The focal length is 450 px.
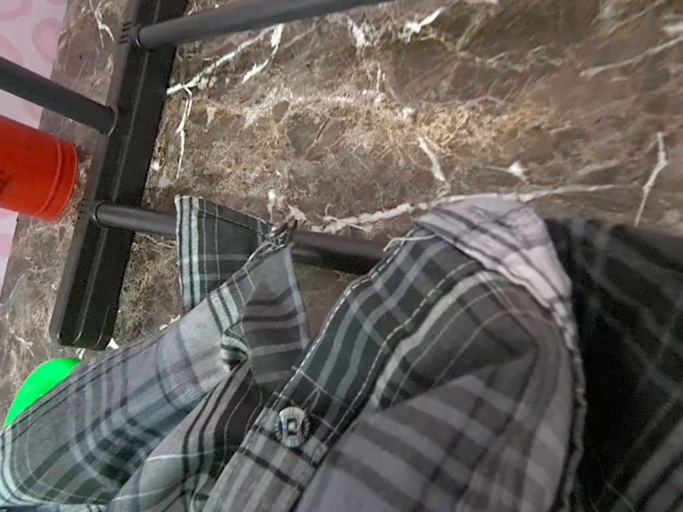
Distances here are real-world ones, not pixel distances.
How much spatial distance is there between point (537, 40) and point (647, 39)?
53mm

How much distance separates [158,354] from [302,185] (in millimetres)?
161

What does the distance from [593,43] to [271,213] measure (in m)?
0.224

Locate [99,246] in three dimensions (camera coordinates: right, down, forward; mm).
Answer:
(-217, -7, 420)

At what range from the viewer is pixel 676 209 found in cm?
18.8

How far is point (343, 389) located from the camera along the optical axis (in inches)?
5.38

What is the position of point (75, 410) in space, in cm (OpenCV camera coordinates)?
(-11.6, 6.4, 20.1)

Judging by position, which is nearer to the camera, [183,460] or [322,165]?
[183,460]

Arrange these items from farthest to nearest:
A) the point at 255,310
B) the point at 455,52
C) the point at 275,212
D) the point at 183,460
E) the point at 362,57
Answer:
the point at 275,212
the point at 362,57
the point at 455,52
the point at 255,310
the point at 183,460

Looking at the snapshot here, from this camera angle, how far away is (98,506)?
20.8 cm

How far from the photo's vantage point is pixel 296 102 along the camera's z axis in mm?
342

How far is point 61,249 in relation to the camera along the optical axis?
520 millimetres

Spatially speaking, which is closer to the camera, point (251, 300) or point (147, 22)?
point (251, 300)

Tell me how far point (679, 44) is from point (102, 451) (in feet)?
1.013

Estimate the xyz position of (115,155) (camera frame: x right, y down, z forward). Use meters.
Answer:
(-0.205, -0.084, 0.427)

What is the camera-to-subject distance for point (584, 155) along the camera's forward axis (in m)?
0.215

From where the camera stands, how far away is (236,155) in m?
0.372

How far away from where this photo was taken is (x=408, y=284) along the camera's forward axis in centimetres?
12.6

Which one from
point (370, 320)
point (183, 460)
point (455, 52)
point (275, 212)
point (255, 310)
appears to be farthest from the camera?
point (275, 212)

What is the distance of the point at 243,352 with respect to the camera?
18.3cm

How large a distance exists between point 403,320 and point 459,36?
20.9 cm

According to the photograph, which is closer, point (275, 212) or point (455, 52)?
point (455, 52)

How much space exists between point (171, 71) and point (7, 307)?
1.168ft
